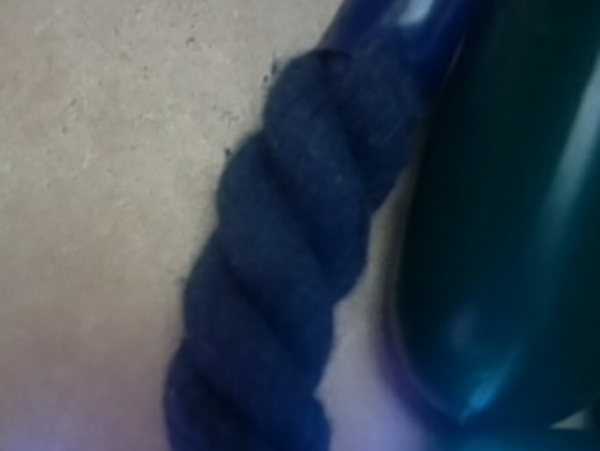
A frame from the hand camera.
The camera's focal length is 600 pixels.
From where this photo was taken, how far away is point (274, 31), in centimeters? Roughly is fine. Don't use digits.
Seven centimetres

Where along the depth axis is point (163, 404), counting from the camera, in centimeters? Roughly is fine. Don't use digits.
Six centimetres

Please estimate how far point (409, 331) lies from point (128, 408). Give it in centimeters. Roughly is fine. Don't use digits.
Three centimetres

